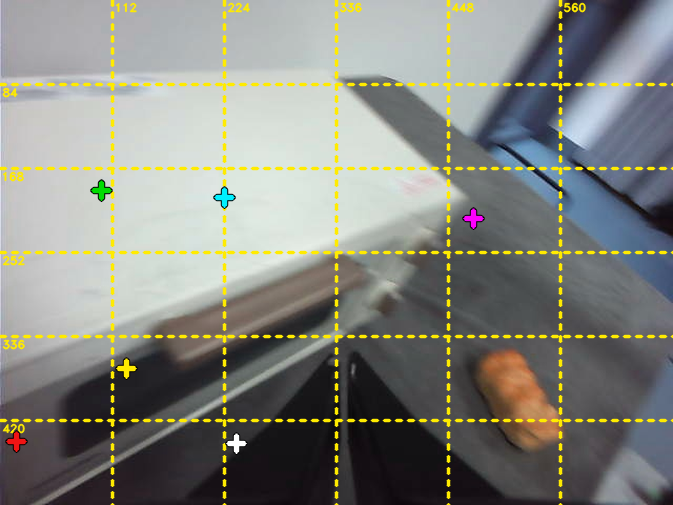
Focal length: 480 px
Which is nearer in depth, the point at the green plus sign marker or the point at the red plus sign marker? The point at the red plus sign marker.
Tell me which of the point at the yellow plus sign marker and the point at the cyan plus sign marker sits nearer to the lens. The point at the yellow plus sign marker.
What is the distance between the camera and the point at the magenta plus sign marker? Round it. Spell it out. Eighty-one centimetres.
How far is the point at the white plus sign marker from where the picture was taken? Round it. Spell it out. Forty-one centimetres.
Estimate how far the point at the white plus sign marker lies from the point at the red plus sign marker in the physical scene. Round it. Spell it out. Twenty centimetres.
